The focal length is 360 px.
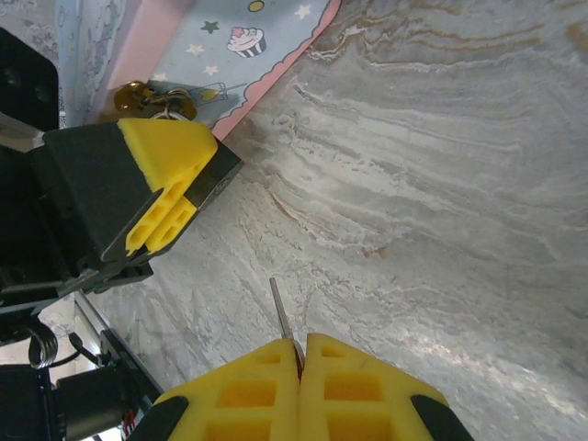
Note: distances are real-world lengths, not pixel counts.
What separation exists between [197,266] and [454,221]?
0.190 metres

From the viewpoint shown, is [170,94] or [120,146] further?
[170,94]

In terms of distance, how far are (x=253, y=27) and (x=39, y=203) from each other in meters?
0.118

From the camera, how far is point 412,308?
13.1 centimetres

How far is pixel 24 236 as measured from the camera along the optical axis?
0.141 m

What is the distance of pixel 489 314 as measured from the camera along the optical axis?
0.111m

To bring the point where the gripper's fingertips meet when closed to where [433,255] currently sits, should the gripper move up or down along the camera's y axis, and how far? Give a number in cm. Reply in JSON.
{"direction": "up", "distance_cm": 2.3}

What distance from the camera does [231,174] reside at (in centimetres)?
18.6

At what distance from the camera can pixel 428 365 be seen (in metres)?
0.126

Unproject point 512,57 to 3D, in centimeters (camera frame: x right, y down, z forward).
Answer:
(6.3, -4.8, 10.3)

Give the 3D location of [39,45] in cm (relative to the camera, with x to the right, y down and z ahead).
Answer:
(-39.1, -26.8, 54.3)

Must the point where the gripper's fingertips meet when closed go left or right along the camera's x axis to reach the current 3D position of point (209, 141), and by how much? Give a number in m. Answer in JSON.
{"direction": "left", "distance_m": 0.042}

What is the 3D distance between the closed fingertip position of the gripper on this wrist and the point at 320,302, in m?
0.074

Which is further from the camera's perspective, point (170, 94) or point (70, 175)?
point (170, 94)

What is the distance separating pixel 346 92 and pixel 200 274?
0.166 meters

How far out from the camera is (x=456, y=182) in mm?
117

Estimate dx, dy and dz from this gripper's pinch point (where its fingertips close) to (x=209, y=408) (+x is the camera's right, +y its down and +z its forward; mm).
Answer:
(-16, -3, -33)

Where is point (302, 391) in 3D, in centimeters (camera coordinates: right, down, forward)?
(0.1, 3.1, 6.5)

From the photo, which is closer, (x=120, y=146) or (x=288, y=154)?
(x=120, y=146)

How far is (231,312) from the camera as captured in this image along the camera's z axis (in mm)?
226

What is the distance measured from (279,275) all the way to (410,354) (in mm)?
79

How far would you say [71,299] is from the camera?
61.8 centimetres

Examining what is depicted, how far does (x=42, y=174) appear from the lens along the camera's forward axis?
15.5 centimetres

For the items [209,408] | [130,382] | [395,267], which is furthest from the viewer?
[130,382]

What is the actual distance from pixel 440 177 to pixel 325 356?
74 millimetres

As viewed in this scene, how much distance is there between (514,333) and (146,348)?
13.16 inches

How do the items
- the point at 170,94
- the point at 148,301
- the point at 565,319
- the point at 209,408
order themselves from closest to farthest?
the point at 209,408, the point at 565,319, the point at 170,94, the point at 148,301
